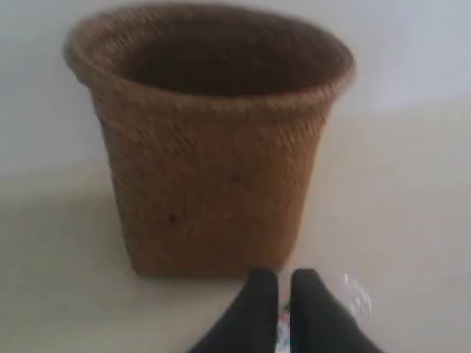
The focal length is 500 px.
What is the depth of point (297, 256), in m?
0.547
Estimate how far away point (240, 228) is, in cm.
45.4
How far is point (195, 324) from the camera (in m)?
0.473
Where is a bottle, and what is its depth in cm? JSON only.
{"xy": [355, 295], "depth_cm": 51.1}
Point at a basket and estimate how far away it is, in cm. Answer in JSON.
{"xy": [209, 142], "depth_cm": 37.6}
